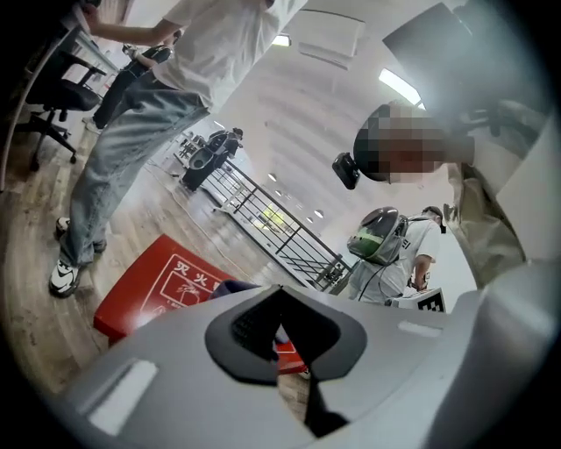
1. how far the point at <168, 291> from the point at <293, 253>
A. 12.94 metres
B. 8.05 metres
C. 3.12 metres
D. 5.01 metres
C.
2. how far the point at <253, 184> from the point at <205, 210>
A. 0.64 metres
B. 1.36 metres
B.
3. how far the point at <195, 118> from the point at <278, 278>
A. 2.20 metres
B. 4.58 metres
A.
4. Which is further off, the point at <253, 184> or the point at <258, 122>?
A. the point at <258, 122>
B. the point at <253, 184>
A.
